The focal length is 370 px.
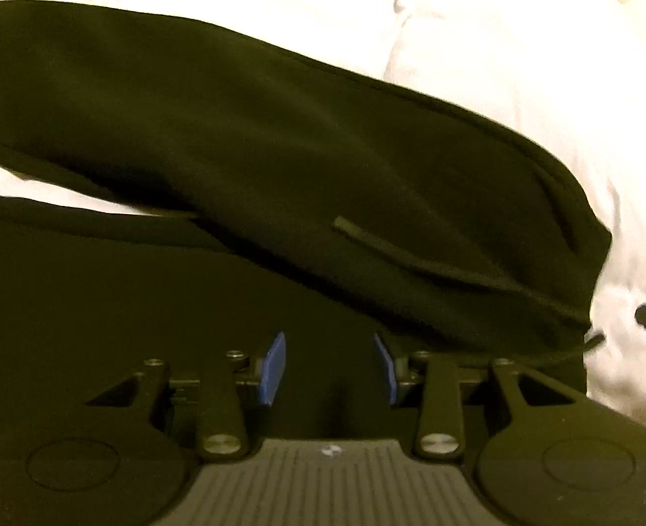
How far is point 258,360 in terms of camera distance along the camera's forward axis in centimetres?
10.3

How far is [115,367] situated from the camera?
0.149m

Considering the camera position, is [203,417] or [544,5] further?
[544,5]

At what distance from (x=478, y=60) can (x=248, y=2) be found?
0.222 m

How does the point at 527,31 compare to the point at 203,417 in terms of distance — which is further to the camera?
the point at 527,31

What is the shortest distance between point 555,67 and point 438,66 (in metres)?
0.143

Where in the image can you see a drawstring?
(437, 270)

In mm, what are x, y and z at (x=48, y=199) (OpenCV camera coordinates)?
(-174, -37, 181)

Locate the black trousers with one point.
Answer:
(249, 170)

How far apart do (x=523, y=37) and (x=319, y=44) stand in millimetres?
222

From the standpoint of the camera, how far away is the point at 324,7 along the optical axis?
296 mm

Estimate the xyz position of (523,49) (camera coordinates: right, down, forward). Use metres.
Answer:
(0.206, -0.215, 0.285)

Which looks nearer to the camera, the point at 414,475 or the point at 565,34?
the point at 414,475

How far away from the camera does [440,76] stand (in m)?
0.279

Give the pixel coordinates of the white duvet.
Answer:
[511, 46]

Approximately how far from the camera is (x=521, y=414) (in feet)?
0.208

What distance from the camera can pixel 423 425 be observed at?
6.6 centimetres

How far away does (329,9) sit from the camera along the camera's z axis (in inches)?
11.68

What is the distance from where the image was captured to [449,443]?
0.059 metres

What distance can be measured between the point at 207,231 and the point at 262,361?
0.117 meters
